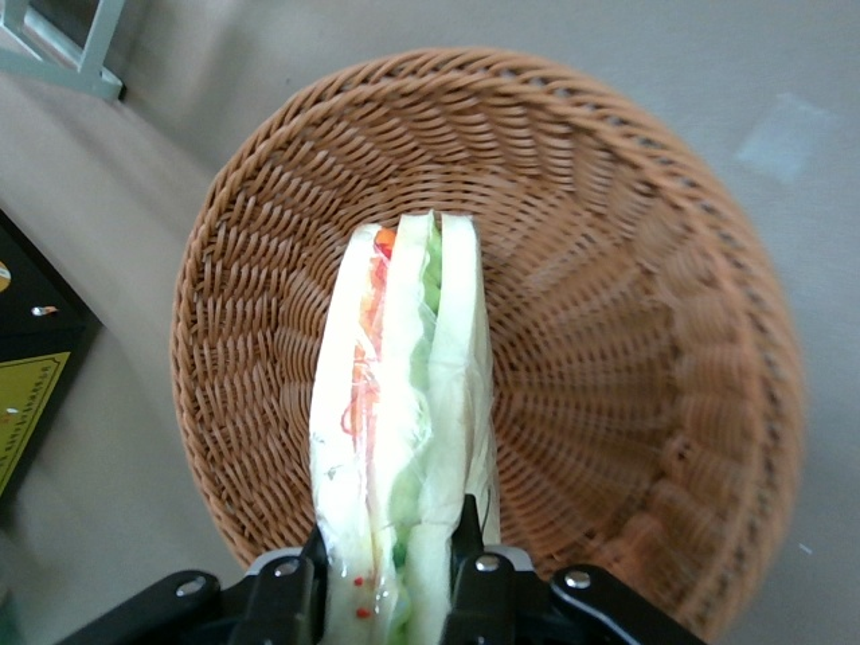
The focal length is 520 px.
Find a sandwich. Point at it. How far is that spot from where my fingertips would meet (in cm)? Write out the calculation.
Where the fingertips would meet: at (395, 497), depth ≈ 16.3 cm
Sandwich: at (403, 403), depth ≈ 13.7 cm
Ahead = object depth - fingertip depth = 13.7 - 16.3 = -2.6 cm
Right of the fingertips ≈ 0.4 cm
Down from the fingertips ≈ -3.3 cm
Total distance = sqrt(ahead^2 + right^2 + down^2) = sqrt((-2.6)^2 + 0.4^2 + (-3.3)^2) = 4.2 cm
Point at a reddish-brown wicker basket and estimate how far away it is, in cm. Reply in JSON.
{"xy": [606, 269], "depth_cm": 23.5}
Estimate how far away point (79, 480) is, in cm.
42.4
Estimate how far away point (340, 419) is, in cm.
13.8
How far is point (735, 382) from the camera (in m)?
0.189
